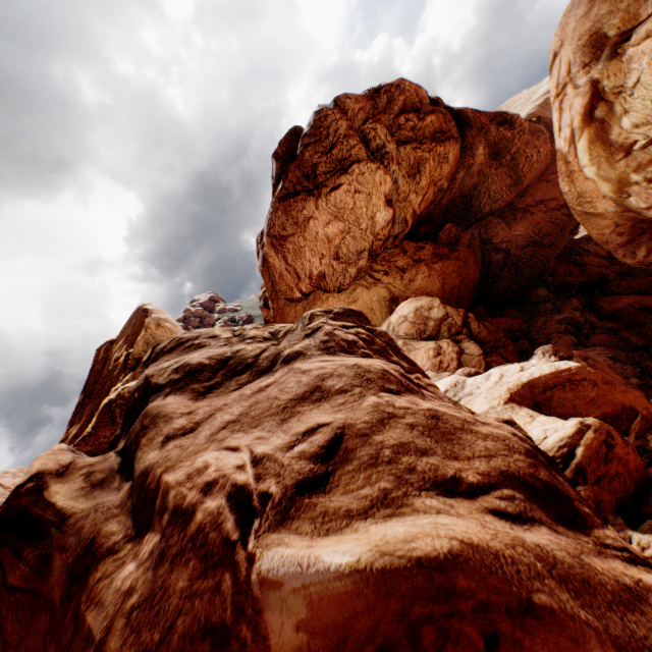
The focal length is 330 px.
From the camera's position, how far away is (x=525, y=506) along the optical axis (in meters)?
5.68

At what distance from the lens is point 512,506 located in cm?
563

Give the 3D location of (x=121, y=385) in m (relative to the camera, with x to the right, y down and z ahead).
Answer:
(-14.16, 4.13, 22.59)

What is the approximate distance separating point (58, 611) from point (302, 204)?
28.6 metres

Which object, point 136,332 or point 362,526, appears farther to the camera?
point 136,332

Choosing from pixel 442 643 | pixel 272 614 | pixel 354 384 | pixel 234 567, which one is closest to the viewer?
pixel 442 643

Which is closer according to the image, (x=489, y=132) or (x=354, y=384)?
(x=354, y=384)

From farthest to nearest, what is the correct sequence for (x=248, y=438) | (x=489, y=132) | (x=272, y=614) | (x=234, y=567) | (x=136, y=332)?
(x=489, y=132) > (x=136, y=332) > (x=248, y=438) > (x=234, y=567) > (x=272, y=614)

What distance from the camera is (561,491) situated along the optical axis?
6.23 meters

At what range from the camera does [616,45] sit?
524 inches

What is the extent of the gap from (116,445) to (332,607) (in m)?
11.5

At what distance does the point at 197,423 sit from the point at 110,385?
21834 mm

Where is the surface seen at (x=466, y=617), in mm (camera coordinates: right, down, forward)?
(1657, 3452, 3855)

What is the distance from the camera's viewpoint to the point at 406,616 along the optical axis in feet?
12.8

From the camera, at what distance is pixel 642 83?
41.6ft

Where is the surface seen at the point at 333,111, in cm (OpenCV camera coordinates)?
(65, -1821, 2769)

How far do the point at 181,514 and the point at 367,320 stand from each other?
451 inches

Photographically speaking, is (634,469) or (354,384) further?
(634,469)

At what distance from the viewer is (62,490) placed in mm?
8938

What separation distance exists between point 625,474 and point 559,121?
56.5 feet

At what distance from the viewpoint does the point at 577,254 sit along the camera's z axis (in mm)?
41219

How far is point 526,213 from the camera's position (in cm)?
3391

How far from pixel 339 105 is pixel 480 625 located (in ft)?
107
